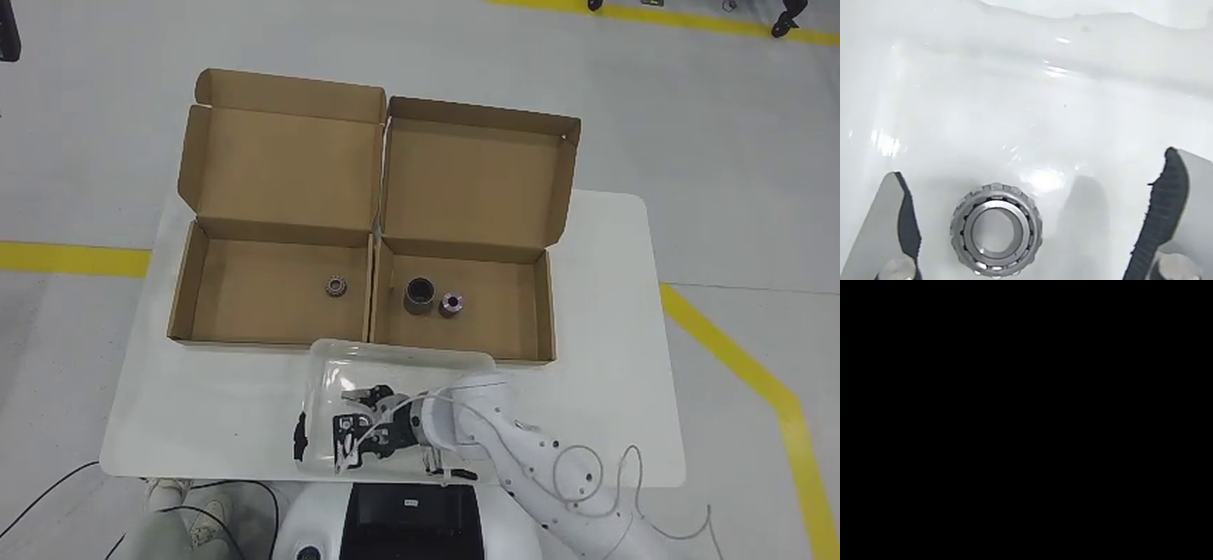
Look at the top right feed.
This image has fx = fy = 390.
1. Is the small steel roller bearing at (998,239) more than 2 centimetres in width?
yes
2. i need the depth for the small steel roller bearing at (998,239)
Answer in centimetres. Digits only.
16.0
